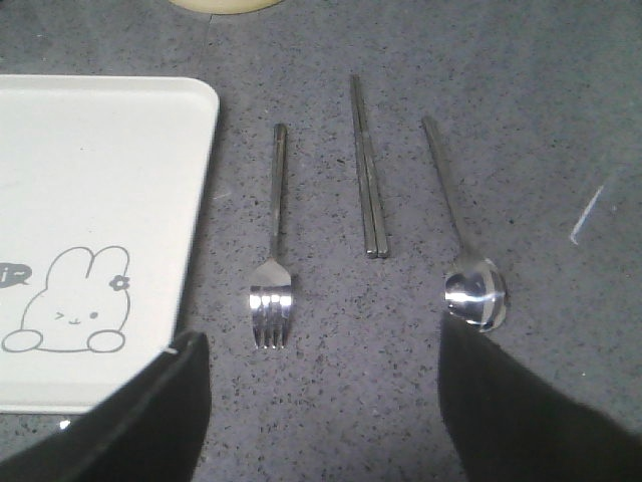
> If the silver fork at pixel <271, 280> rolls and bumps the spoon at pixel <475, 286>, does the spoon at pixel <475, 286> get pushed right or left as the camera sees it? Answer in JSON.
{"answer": "right"}
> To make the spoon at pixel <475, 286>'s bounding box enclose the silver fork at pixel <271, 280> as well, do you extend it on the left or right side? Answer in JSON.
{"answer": "left"}
